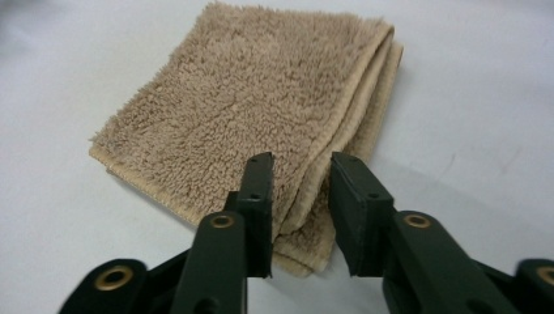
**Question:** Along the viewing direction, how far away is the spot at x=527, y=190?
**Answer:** 110 millimetres

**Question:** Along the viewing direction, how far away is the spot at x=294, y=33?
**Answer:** 155 millimetres

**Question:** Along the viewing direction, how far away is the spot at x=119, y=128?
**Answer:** 155 millimetres

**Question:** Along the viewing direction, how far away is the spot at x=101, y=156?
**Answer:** 148 millimetres

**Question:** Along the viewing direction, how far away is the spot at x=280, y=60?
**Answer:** 151 millimetres

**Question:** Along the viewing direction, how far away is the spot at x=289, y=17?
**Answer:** 162 millimetres

